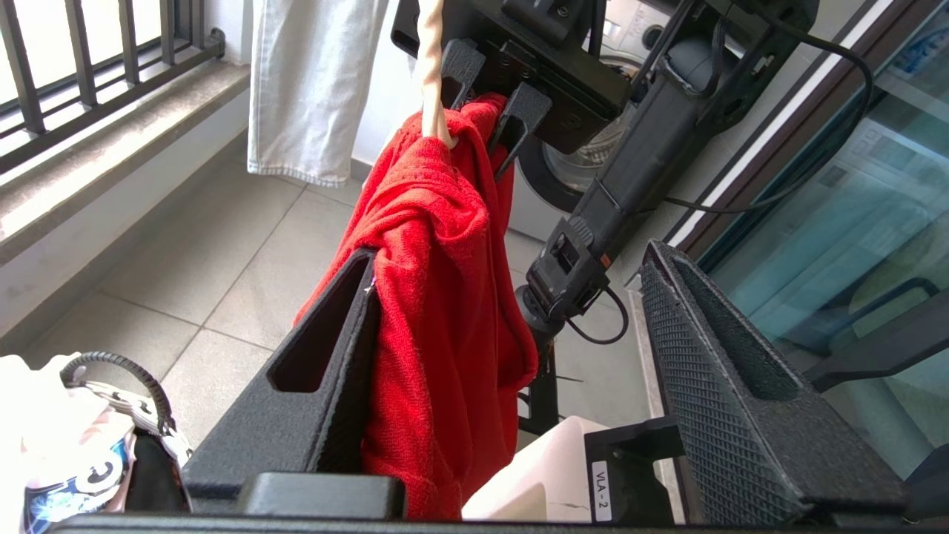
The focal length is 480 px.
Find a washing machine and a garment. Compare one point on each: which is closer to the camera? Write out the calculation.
Washing machine: at (554, 175), depth ≈ 152.5 cm
Garment: at (314, 34), depth ≈ 80.5 cm
Comparison: 80.5 < 152.5
Answer: garment
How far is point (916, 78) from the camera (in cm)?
119.7
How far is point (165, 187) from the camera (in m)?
1.177
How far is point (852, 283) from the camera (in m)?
1.264
